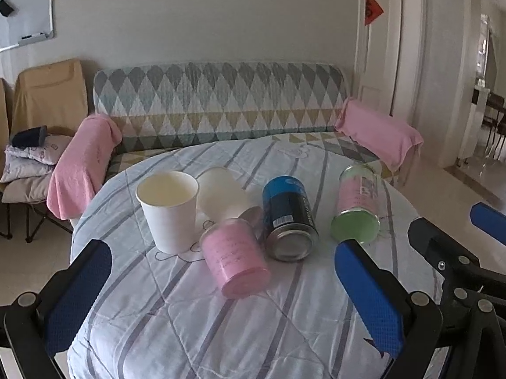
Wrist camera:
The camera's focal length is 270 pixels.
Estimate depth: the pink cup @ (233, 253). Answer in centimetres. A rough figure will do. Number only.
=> 26
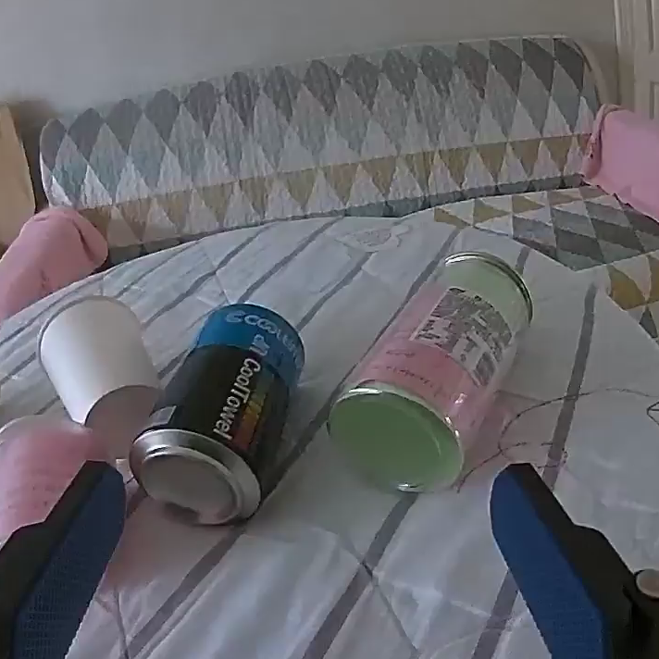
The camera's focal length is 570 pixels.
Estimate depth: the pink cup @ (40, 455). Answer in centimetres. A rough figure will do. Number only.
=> 24
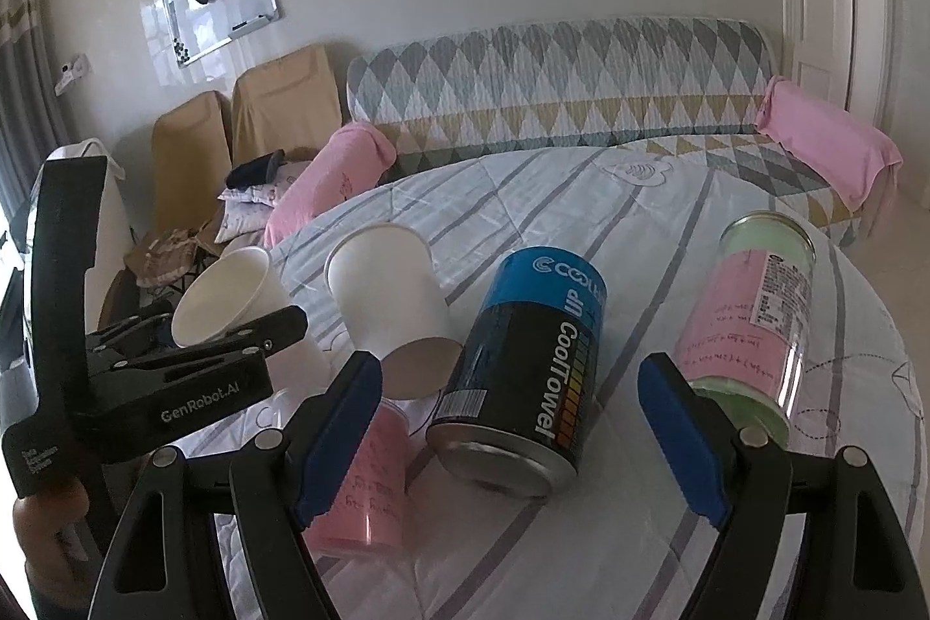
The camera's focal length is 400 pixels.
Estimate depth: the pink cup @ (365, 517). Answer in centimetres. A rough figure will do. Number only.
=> 12
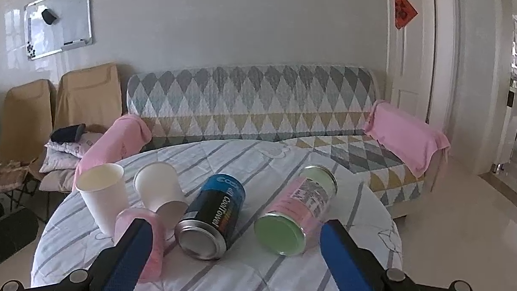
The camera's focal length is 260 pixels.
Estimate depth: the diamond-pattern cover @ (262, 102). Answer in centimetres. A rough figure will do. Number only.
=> 151
